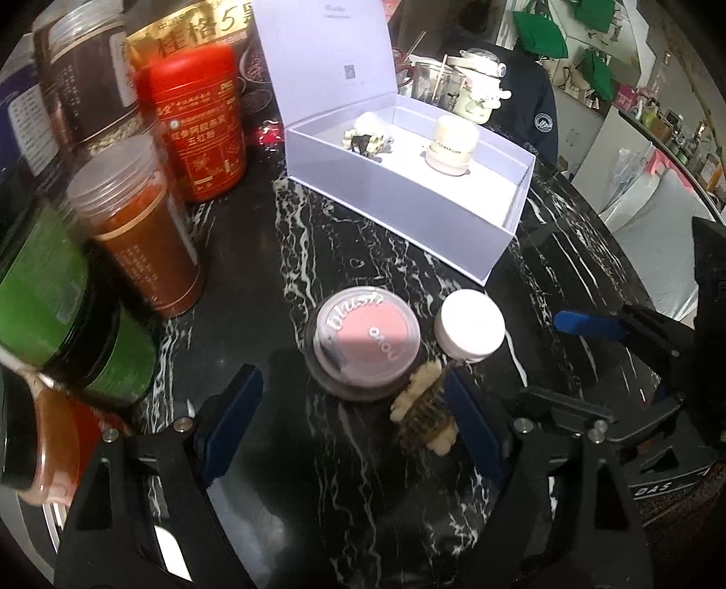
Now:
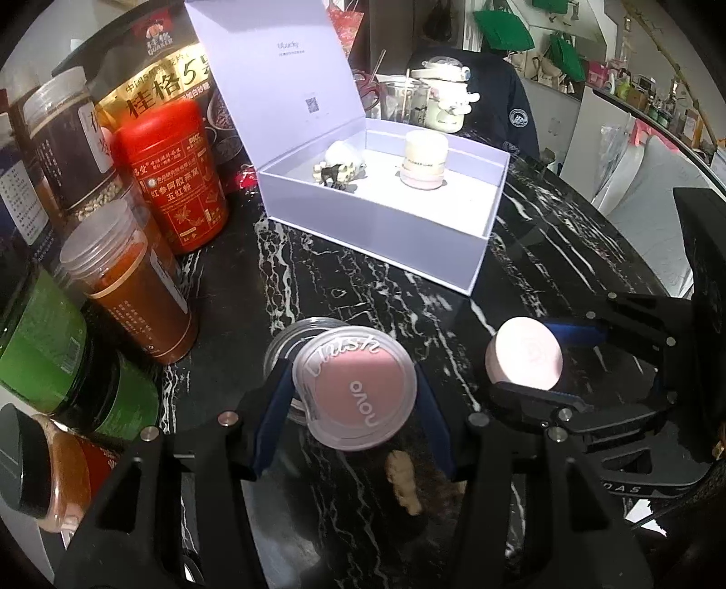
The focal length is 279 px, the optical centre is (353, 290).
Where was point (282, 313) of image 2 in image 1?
[297, 276]
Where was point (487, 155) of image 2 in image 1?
[513, 152]
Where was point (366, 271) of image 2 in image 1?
[386, 245]
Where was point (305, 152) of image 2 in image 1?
[335, 116]
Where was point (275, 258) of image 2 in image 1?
[293, 219]
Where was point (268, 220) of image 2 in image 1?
[288, 179]
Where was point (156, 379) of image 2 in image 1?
[153, 333]
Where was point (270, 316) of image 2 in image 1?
[284, 278]
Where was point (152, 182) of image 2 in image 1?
[175, 124]
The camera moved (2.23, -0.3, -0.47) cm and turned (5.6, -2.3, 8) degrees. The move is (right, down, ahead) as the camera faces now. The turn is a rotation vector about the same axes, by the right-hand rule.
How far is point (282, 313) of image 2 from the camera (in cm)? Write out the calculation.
Match in image 1: (297, 276)
Lens distortion: small
Without the rotation = (297, 276) rotated by (-5.6, 2.3, -8) degrees = (309, 310)
Parallax in x = 309 - 282 = 27 px
Pixels from centre = 309 - 353 = -44 px
Depth = (focal length * move right - pixels from centre * move ahead) / parallax = (279 * 2.23 - (-44) * (-0.47)) / 27 = (622.17 - 20.68) / 27 = 601.49 / 27 = 22.3 cm
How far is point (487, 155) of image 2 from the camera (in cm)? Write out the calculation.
Match in image 1: (513, 152)
Lens distortion: too large to triangulate
Depth by eye ~ 31.5 cm
